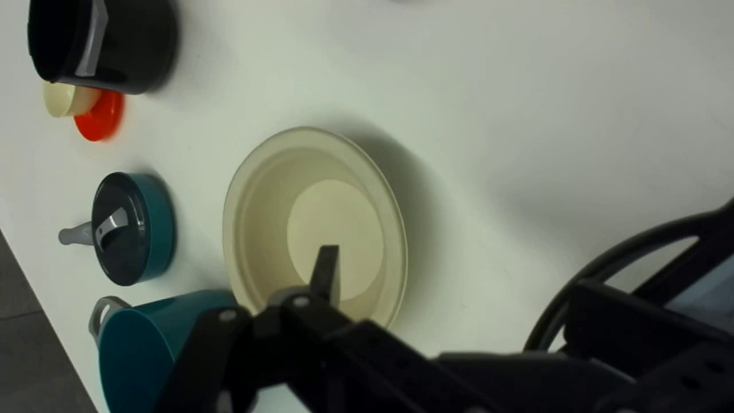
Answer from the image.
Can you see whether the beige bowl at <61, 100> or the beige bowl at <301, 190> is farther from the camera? The beige bowl at <61, 100> is the farther one.
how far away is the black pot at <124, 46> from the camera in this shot I'd estimate 35.6 cm.
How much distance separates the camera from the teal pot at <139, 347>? 37.0 cm, roughly.
